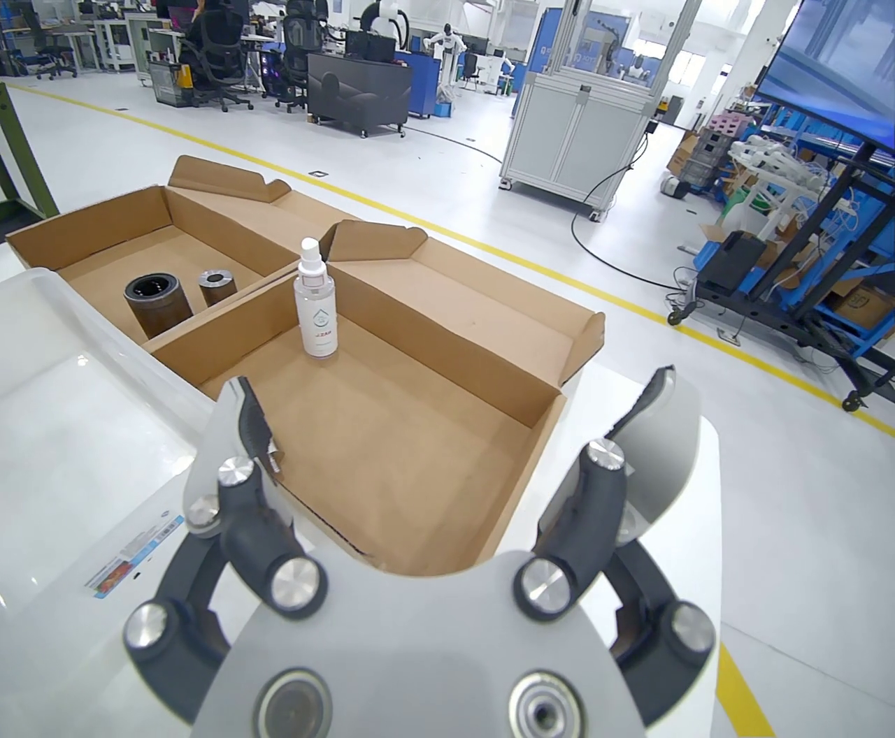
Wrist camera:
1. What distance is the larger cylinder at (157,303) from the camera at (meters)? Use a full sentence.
From the lens, the larger cylinder at (157,303) is about 0.334 meters away.
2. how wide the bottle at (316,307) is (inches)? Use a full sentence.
From the image, the width of the bottle at (316,307) is estimated at 1.6 inches.
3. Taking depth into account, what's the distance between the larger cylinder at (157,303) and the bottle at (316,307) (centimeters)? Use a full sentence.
The distance from the larger cylinder at (157,303) to the bottle at (316,307) is 16.3 centimeters.
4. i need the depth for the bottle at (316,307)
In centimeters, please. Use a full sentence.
The bottle at (316,307) appears at a camera distance of 34.6 centimeters.
